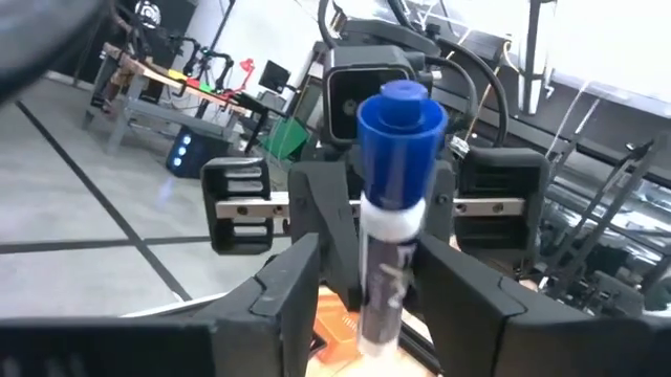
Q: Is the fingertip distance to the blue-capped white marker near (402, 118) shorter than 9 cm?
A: Yes.
